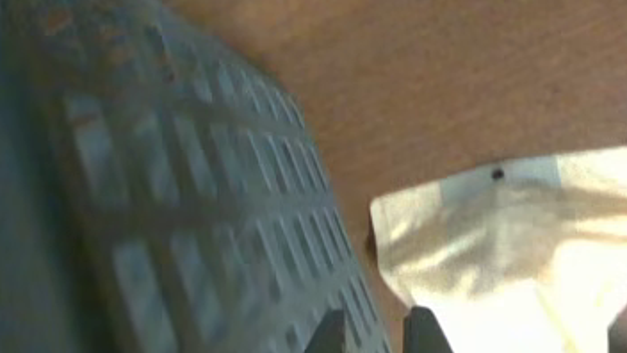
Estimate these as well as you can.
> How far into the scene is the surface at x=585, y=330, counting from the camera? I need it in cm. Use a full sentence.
Looking through the camera, the surface at x=585, y=330 is about 26.5 centimeters away.
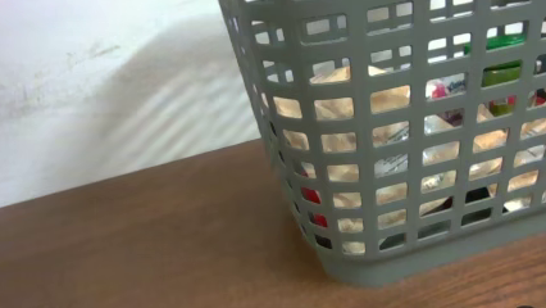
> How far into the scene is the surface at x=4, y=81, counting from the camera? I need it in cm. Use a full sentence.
Looking through the camera, the surface at x=4, y=81 is about 54.1 centimeters away.
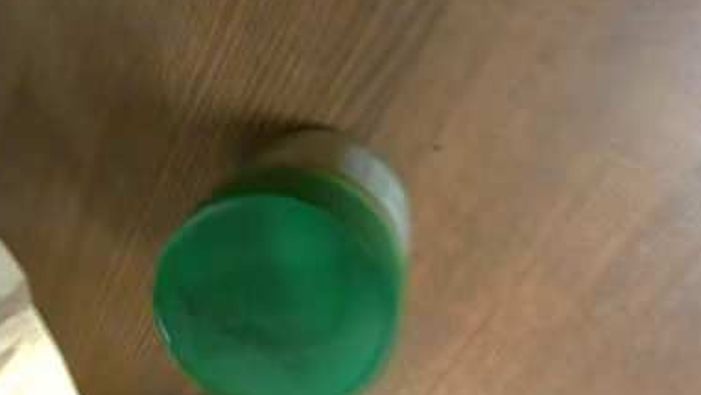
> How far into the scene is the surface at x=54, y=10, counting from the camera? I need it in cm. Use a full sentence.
Looking through the camera, the surface at x=54, y=10 is about 22.3 centimeters away.
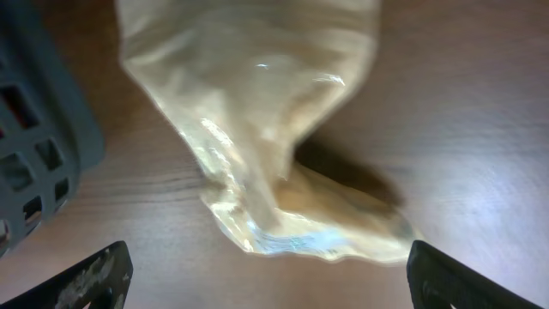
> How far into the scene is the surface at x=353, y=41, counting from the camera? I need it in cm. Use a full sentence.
Looking through the camera, the surface at x=353, y=41 is about 13.5 centimeters away.
